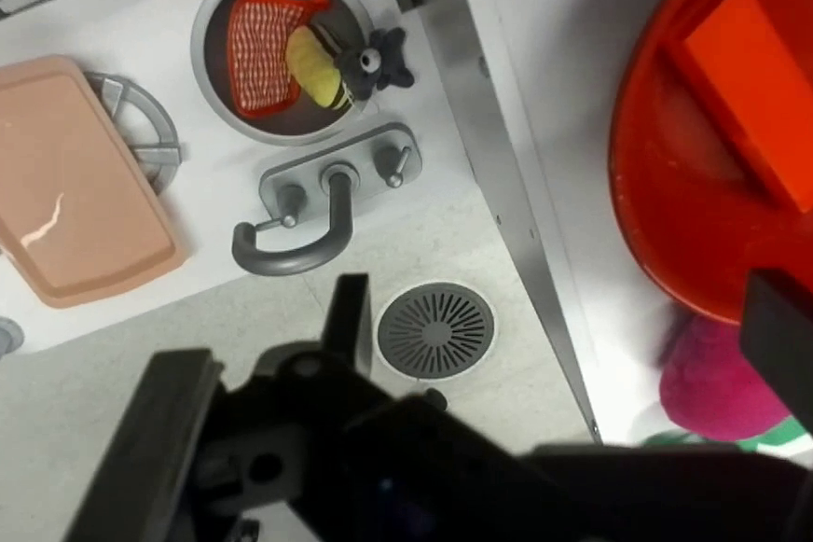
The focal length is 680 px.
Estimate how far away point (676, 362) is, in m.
0.289
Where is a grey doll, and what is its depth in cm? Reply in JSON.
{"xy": [382, 62], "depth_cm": 60.0}
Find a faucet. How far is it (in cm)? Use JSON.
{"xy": [293, 259], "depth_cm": 52.2}
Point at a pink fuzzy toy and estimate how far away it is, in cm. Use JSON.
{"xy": [716, 378], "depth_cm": 27.5}
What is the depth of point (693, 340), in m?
0.283
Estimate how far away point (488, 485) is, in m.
0.081
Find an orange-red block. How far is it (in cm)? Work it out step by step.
Location: (769, 100)
Edge pixels: (734, 122), (805, 77)
Size in the image = √((805 − 734)² + (122 − 77)²) = 84 px
True size ≈ 3.0 cm
Depth = focal length × true size ÷ size in the image = 680 × 3.0 ÷ 84 = 24.3 cm
